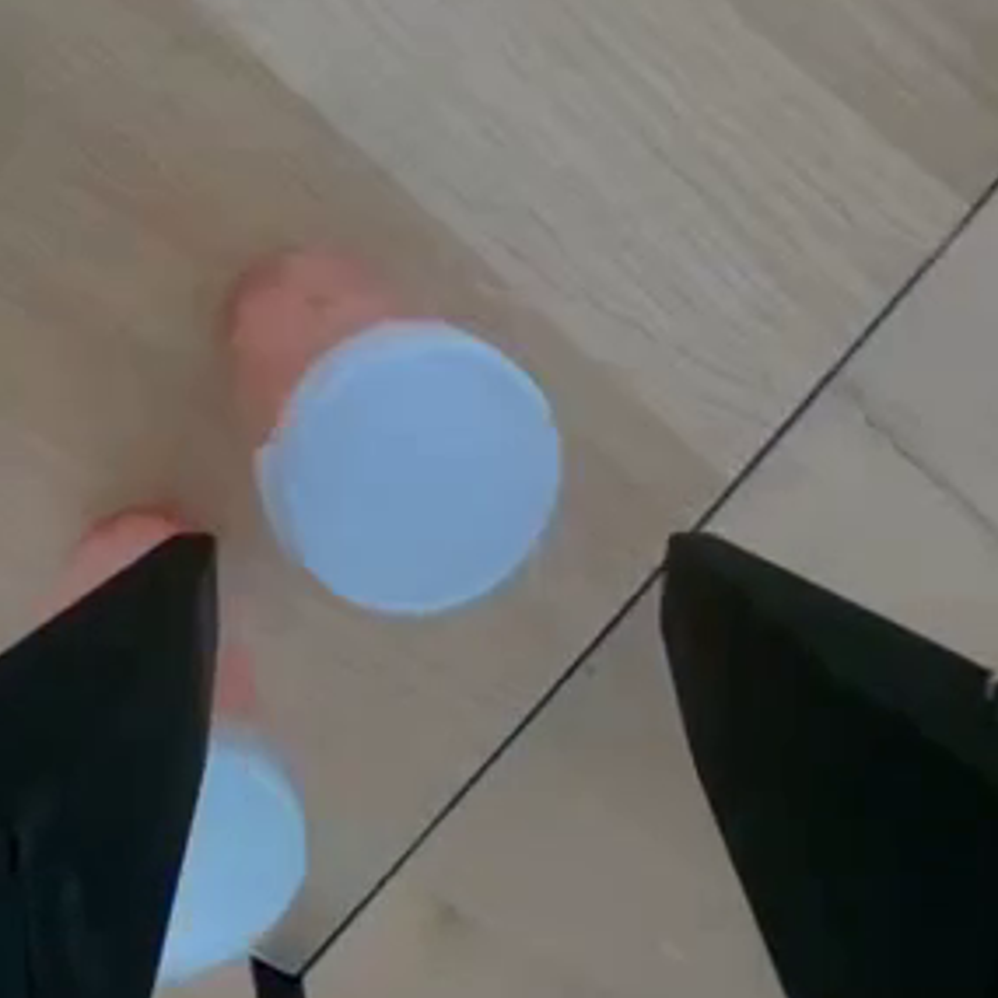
Can I get the width of the white cap at <411, 456>? A rough figure will do. Write numbers in words.
Three centimetres.

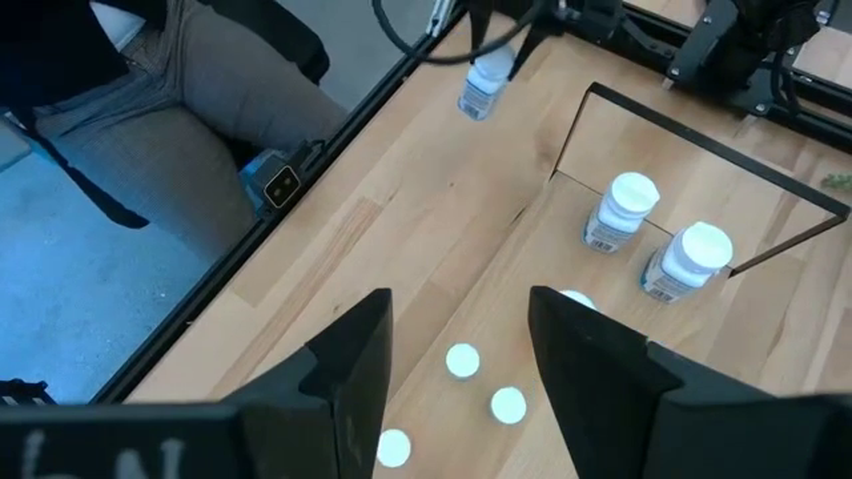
Can I get the width of the white bottle at <631, 197>? A rough figure will do. Write numbers in words.
Four centimetres.

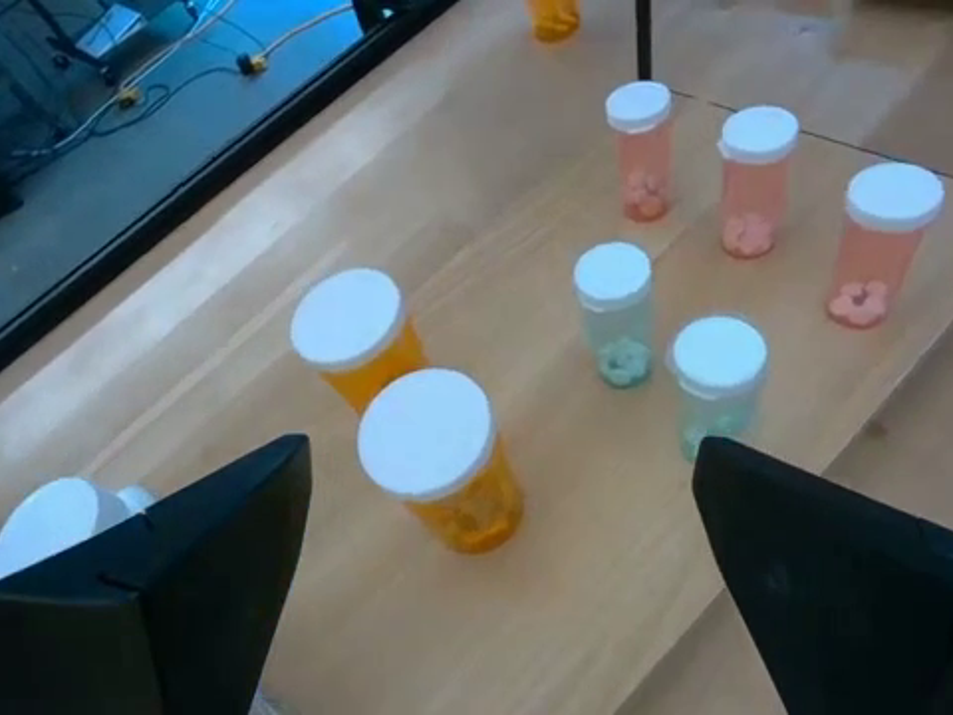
Can I get the width of the small pink bottle at <638, 106>? A rough figure will do. Write numbers in words.
Two centimetres.

